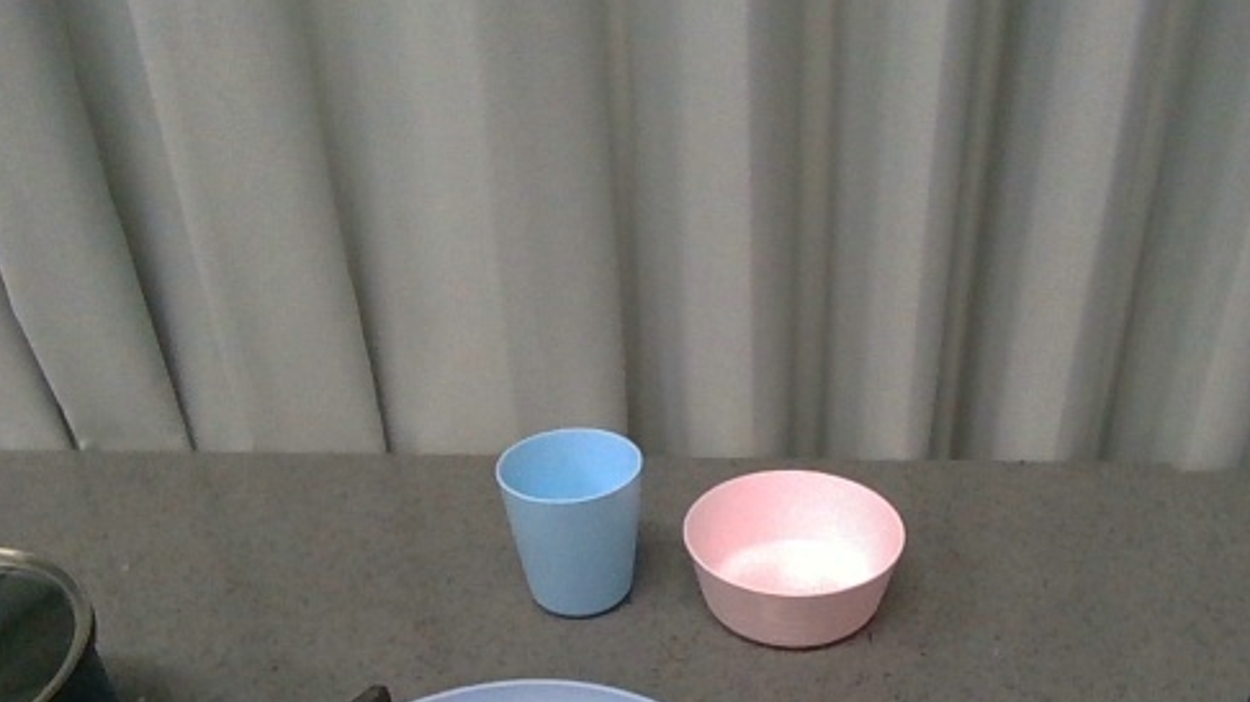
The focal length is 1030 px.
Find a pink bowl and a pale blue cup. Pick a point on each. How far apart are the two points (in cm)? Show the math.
Pink bowl: pixel (796, 549), depth ≈ 61.3 cm
Pale blue cup: pixel (567, 464), depth ≈ 58.6 cm
Gap in the image plane ≈ 14.2 cm
Depth gap = 61.3 - 58.6 = 2.7 cm
Total distance = √(gap in the image plane² + depth gap²) = √(14.2² + 2.7²) = 14.5 cm
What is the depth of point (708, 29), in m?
0.583
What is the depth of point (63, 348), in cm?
68.5
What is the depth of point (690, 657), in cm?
53.6
